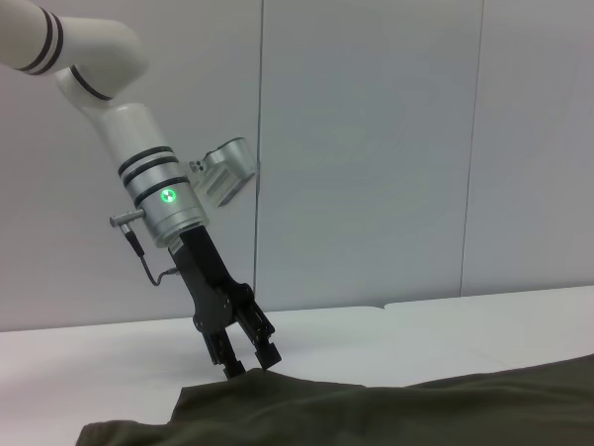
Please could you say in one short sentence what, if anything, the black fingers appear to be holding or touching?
The fingers appear to be touching or just above a raised edge of dark greenish cloth.

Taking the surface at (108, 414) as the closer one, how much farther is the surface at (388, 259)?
approximately 45.2 centimetres

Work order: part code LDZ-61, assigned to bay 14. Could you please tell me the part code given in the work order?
The part code is LDZ-61.

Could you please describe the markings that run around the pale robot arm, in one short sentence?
The arm has dark bands running around it.

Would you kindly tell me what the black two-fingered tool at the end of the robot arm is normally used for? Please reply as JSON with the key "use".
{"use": "gripping and moving objects"}

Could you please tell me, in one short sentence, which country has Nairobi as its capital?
Nairobi is the capital of Kenya.

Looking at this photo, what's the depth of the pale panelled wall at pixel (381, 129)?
approximately 95.9 centimetres

